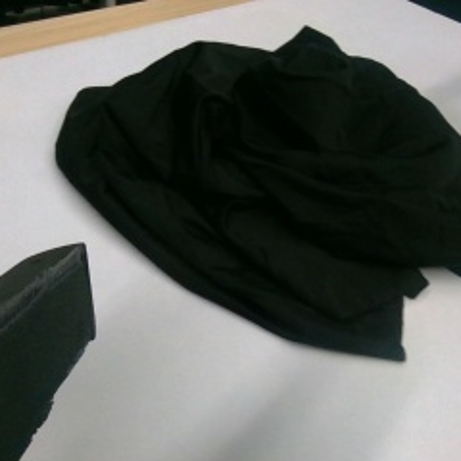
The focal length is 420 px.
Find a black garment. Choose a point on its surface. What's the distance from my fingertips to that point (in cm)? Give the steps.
Where the fingertips would meet: at (297, 254), depth ≈ 11.2 cm
Black garment: at (271, 166), depth ≈ 21.3 cm
Forward = object depth - fingertip depth = 21.3 - 11.2 = 10.1 cm
Right of the fingertips ≈ -0.3 cm
Down from the fingertips ≈ -3.9 cm
Total distance = √(forward² + right² + down²) = √(10.1² + (-0.3)² + (-3.9)²) = 10.8 cm
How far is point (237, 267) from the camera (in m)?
0.20
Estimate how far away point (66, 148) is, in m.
0.24
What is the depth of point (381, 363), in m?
0.19
